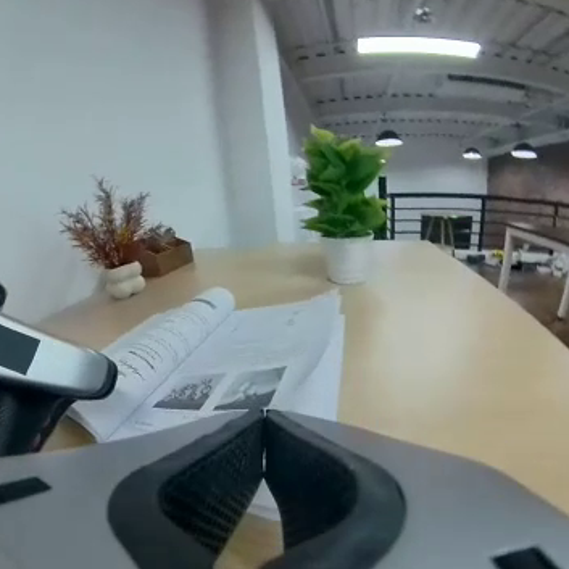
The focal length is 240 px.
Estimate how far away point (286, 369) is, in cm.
23.5
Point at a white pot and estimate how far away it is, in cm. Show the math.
Position in the image: (348, 255)
Opposite edges: (325, 261), (370, 258)
Size in the image = sqrt((370 - 325)^2 + (261 - 258)^2) = 45 px
True size ≈ 8.9 cm
Distance = focal length * true size / size in the image = 240 * 8.9 / 45 = 47.5 cm
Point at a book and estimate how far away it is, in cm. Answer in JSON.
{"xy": [202, 358], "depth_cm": 26.5}
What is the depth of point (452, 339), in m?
0.256
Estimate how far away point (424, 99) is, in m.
3.476
